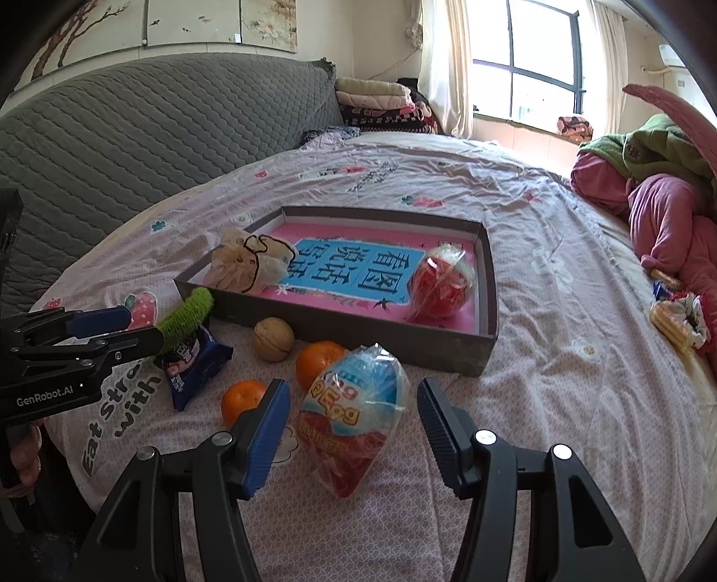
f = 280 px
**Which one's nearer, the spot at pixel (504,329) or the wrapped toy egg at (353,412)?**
the wrapped toy egg at (353,412)

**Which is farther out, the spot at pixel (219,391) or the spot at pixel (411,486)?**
the spot at pixel (219,391)

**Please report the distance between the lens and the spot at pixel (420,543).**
4.0 inches

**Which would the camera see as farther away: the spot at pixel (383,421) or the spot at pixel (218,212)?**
the spot at pixel (218,212)

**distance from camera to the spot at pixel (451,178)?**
22.4 inches

